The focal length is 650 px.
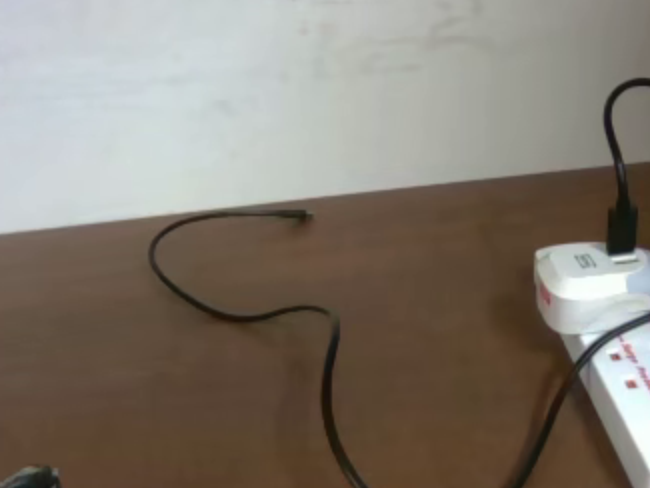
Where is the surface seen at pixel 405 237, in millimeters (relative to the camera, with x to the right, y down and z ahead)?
(68, -6, 538)

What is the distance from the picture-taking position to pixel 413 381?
37.5 centimetres

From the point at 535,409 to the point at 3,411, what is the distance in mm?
316

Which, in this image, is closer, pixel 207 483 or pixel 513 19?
pixel 207 483

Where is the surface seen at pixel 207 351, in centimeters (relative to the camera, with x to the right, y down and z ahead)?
(-7.6, 7.0, 43.3)

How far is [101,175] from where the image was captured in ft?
2.052

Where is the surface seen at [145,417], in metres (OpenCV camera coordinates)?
(-0.103, 0.100, 0.381)

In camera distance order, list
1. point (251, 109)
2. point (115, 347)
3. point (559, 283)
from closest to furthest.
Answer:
point (559, 283), point (115, 347), point (251, 109)

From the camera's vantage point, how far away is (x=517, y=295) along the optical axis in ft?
1.443

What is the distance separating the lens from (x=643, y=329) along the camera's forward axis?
341 mm

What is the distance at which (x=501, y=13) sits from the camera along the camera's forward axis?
0.553m

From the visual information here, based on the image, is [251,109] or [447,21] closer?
[447,21]

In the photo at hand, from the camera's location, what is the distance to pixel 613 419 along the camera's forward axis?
11.87 inches

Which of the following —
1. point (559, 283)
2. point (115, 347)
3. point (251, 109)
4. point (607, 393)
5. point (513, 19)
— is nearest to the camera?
point (607, 393)

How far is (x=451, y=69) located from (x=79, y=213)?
0.375m

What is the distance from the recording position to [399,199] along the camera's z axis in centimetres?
60.5

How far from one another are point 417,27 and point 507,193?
0.550 ft

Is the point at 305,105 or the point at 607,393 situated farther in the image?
the point at 305,105

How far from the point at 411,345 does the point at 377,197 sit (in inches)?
9.25

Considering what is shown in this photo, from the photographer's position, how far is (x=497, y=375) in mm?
370

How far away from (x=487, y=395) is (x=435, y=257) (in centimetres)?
16.4

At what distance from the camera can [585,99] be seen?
58.4 cm

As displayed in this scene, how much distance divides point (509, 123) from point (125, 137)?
35.2 cm
